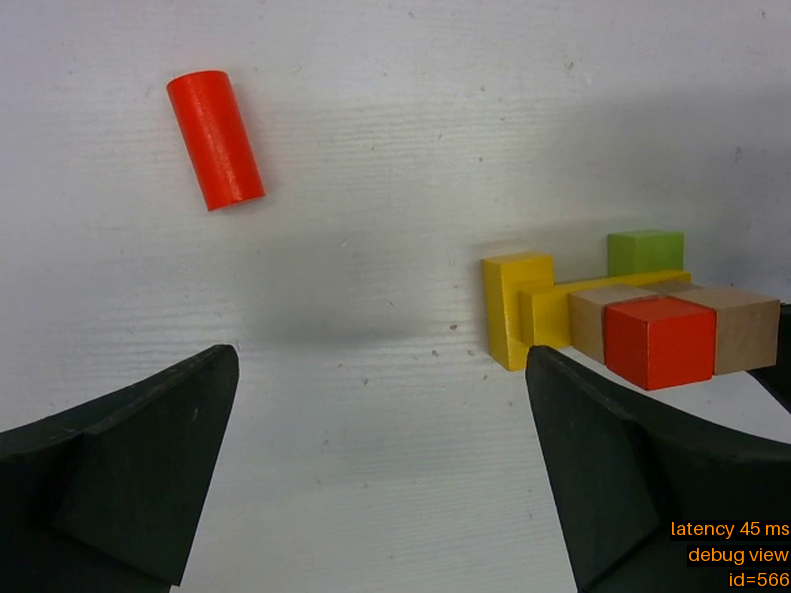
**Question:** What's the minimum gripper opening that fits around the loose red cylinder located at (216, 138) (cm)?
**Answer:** approx. 2.4cm

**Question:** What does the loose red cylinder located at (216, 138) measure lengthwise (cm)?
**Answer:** approx. 5.1cm

